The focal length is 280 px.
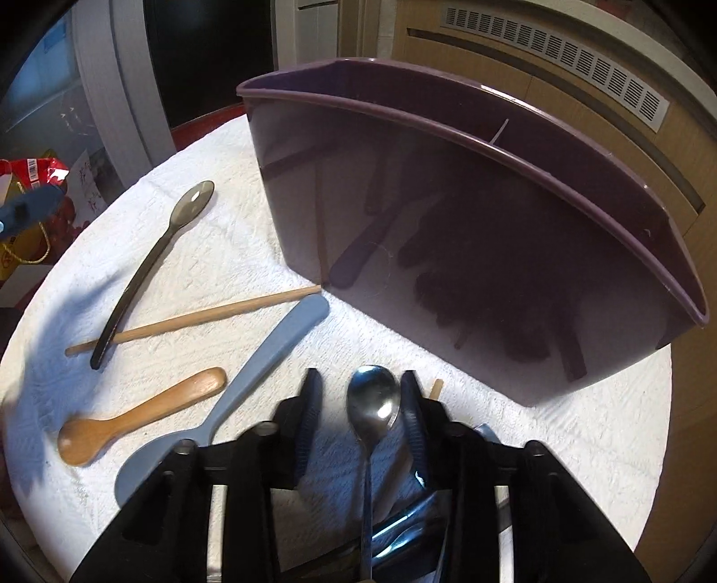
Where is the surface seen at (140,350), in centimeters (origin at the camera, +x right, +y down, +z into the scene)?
(-13.0, 2.7, 12.4)

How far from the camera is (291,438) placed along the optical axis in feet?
0.25

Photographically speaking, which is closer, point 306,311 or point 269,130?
point 269,130

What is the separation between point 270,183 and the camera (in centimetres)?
10.3

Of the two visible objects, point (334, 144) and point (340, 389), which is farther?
point (340, 389)

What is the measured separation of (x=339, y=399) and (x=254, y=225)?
0.13 m

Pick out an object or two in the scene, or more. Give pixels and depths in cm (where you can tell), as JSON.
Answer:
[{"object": "blue-grey silicone spoon", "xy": [256, 368], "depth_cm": 12.1}, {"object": "metal spoon", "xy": [374, 402], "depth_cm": 11.3}, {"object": "purple divided caddy", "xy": [471, 251], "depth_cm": 7.2}, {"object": "dark spoon", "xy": [145, 267], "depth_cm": 15.0}, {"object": "wooden spoon", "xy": [135, 422]}, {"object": "chopstick", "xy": [193, 319], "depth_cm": 13.4}]

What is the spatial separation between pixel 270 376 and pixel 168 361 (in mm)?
63

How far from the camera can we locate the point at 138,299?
5.54 inches

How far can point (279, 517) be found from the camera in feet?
0.29

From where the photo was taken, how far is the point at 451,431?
76 mm

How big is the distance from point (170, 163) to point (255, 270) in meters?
0.22

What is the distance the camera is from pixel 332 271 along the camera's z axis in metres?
0.13

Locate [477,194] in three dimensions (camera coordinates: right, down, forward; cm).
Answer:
(2.8, -2.6, 5.7)

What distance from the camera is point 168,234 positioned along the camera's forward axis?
16.8 centimetres

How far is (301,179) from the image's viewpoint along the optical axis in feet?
0.29

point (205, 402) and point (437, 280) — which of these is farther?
point (205, 402)

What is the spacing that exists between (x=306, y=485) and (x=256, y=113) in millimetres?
147
